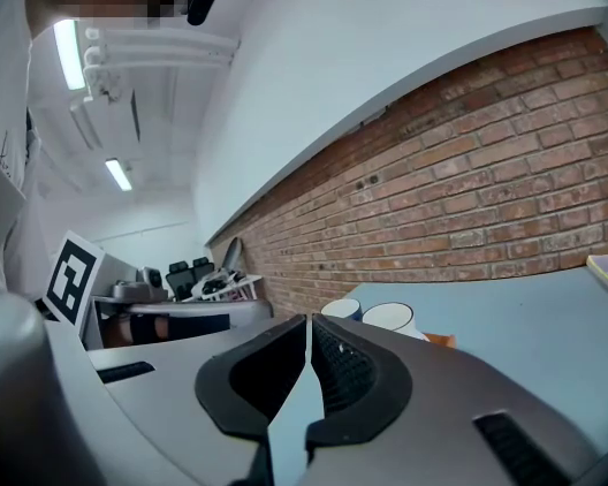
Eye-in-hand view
camera depth of the spot at pixel 314,275 = 1057 mm
lens-to-spot at pixel 395,283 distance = 660 mm
the spot at pixel 375,308 vs the spot at pixel 352,235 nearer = the spot at pixel 375,308
camera depth of the spot at pixel 259,154 = 979 mm
the spot at pixel 220,257 farther than the spot at pixel 242,260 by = 1003 mm
